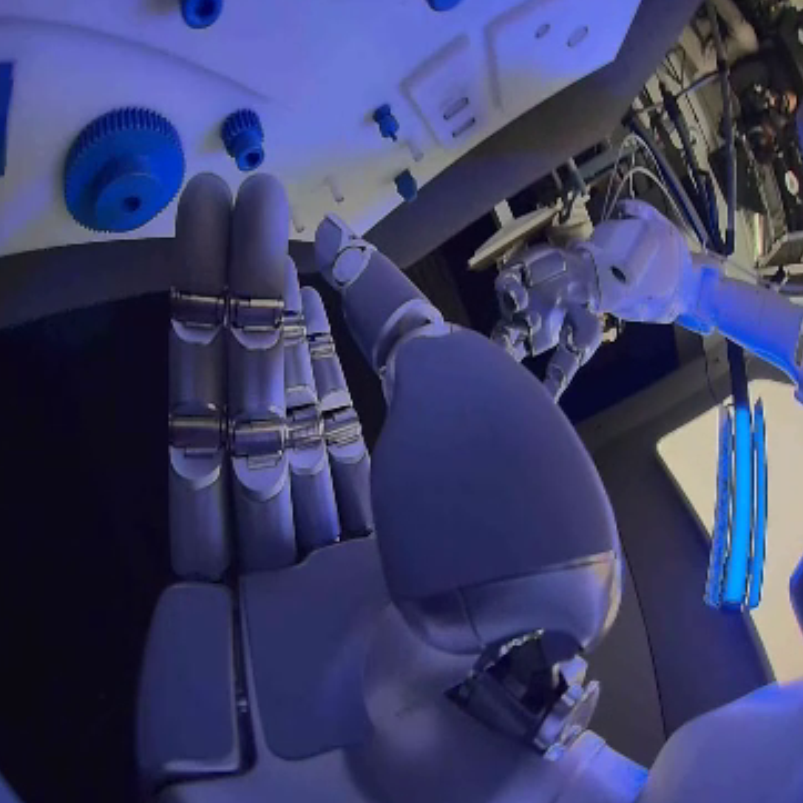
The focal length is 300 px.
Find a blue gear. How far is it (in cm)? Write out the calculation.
Location: (242, 134)
Endpoints: (242, 109), (242, 169)
Size in pixels = 169 - 109 = 60 px
Physical size ≈ 2.5 cm
Depth = focal length * physical size / size in pixels = 300 * 2.5 / 60 = 12.5 cm
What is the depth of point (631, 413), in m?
2.18
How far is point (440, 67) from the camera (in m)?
0.15
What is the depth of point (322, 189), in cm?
23.1
